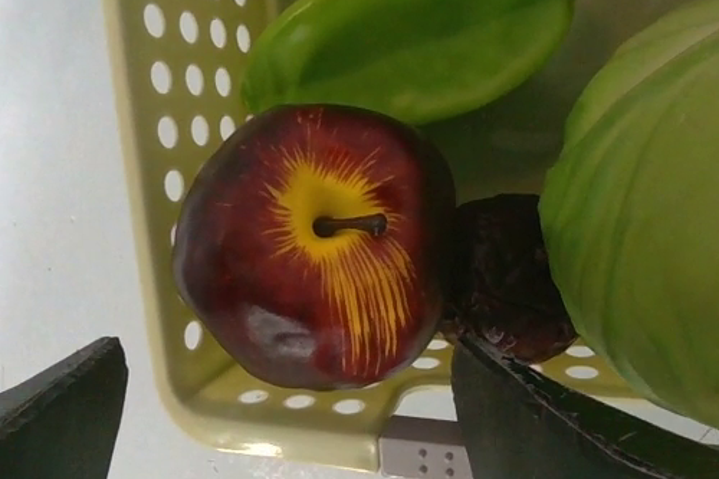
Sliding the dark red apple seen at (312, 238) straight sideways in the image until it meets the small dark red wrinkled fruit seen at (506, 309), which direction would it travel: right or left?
right
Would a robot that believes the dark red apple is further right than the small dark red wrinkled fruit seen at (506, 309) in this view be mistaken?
yes
